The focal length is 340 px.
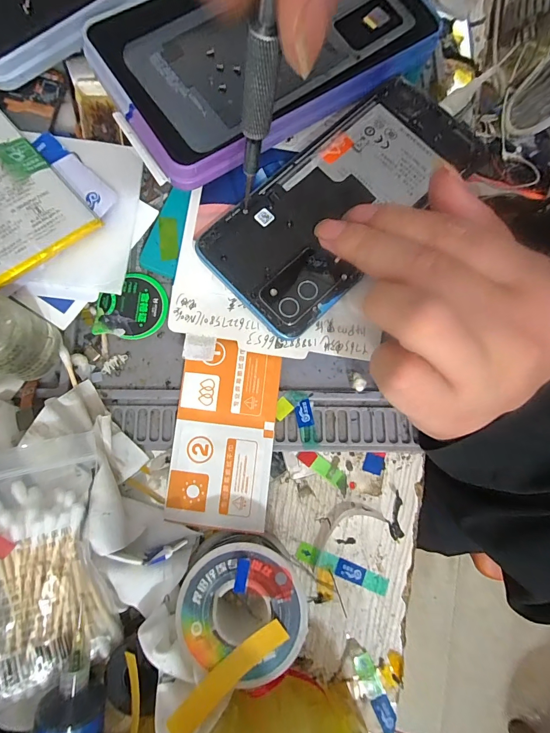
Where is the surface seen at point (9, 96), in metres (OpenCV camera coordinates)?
(-0.147, -0.148, 0.181)

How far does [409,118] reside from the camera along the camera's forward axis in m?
0.211

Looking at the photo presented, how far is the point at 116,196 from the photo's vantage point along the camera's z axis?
17.9 cm

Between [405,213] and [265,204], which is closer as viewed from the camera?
[405,213]

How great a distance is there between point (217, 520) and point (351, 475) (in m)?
0.073

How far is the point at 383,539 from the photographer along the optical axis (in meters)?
0.180

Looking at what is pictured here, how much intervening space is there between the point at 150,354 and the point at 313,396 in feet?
0.297

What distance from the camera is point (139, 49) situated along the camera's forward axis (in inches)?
7.29

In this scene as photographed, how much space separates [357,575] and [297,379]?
0.340 feet

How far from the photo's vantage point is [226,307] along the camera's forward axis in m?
0.184

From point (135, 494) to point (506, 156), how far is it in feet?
3.179

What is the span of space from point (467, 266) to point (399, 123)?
11.7cm

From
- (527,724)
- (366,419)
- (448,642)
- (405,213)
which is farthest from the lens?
(448,642)

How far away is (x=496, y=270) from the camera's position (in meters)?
0.143

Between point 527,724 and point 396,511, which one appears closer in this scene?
point 396,511

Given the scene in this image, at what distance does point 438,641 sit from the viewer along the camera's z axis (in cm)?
93.7

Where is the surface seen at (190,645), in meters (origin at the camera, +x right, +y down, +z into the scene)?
(-0.035, 0.114, 0.134)

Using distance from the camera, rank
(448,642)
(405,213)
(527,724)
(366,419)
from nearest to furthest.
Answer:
(405,213) → (366,419) → (527,724) → (448,642)

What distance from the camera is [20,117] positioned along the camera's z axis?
178mm

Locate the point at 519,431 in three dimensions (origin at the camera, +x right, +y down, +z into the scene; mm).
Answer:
(113, 31, 172)

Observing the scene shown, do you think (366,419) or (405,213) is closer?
(405,213)

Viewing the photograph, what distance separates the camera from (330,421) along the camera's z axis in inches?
7.19

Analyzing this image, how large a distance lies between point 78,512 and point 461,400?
16.2cm
